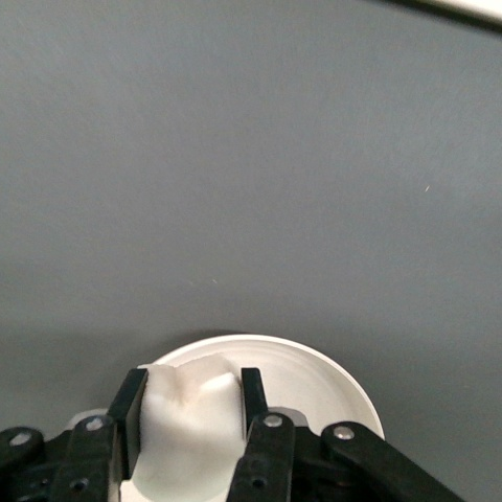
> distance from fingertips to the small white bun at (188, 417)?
2.2 centimeters
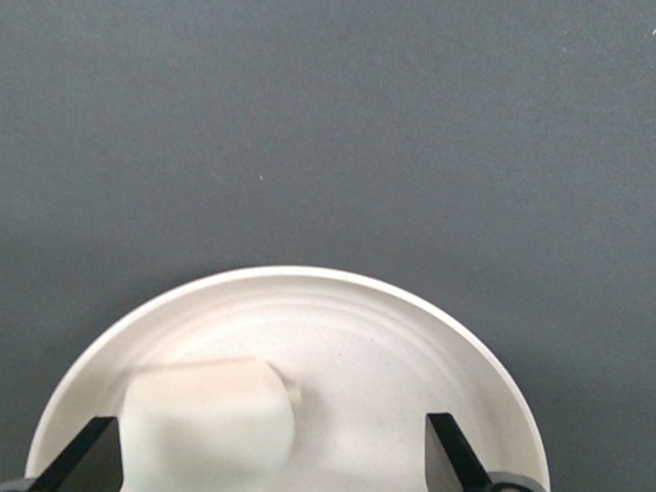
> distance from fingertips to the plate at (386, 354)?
6.4 centimeters
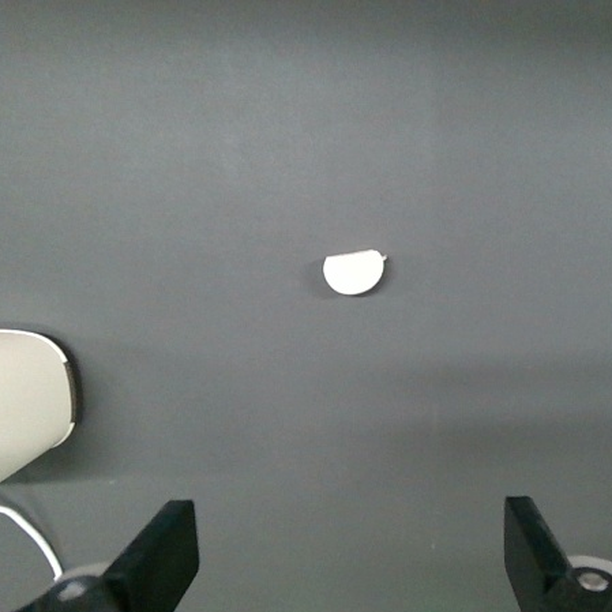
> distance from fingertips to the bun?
40.7 centimeters
